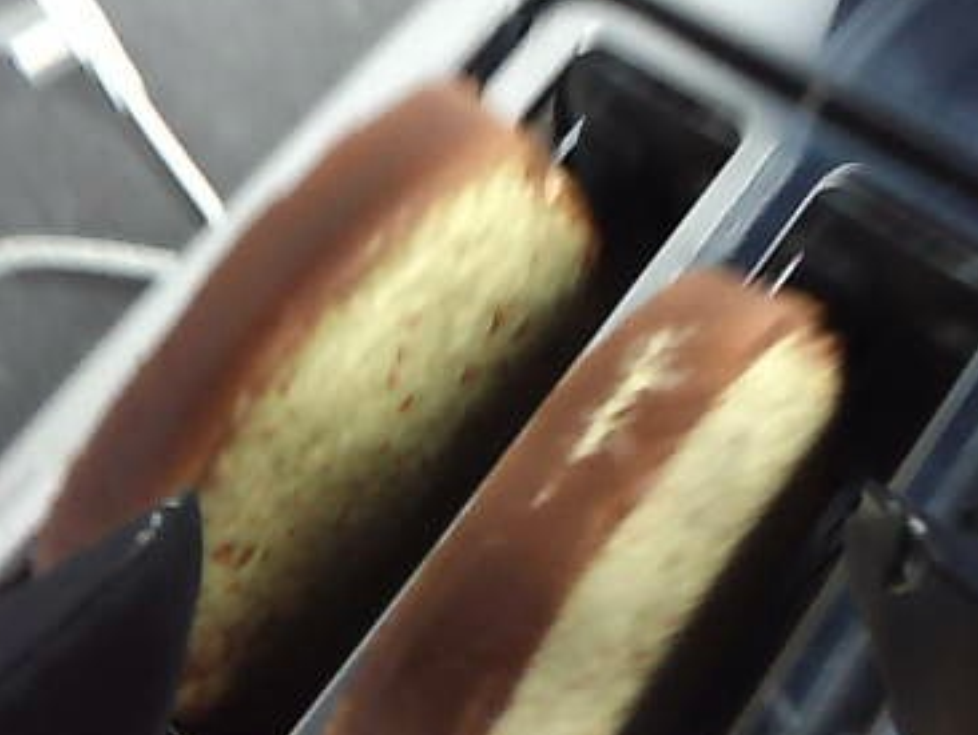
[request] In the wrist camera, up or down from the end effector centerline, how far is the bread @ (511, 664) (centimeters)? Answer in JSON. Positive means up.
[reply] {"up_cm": -2.5}
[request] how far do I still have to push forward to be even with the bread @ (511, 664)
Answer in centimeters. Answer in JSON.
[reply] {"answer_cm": 1.9}
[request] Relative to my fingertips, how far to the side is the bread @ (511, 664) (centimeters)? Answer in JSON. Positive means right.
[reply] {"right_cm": -0.3}
